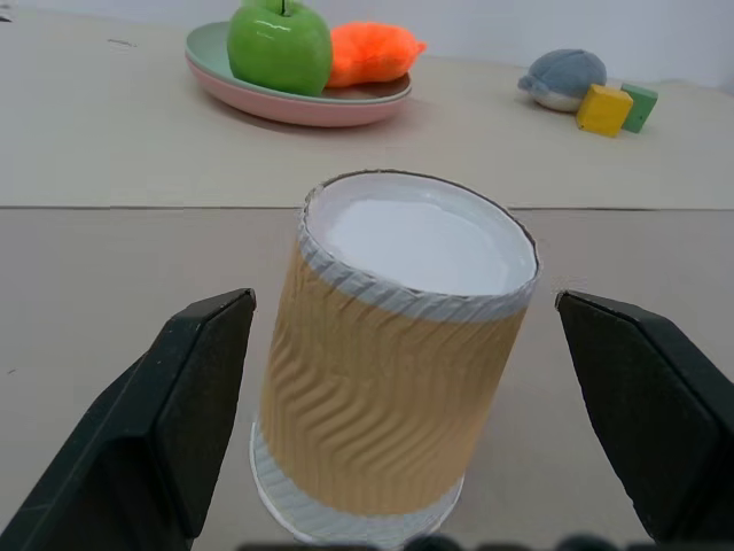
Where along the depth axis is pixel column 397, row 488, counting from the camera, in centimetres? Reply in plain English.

Relative to the camera, pixel column 397, row 488 sits at a depth of 11.5 cm.

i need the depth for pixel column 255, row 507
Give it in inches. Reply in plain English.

In this image, the depth of pixel column 255, row 507 is roughly 5.1 in.

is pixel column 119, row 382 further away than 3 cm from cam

Yes.

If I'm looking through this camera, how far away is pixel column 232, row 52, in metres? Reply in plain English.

Seen from the camera, pixel column 232, row 52 lies at a depth of 0.321 m.

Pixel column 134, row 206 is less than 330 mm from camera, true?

Yes.

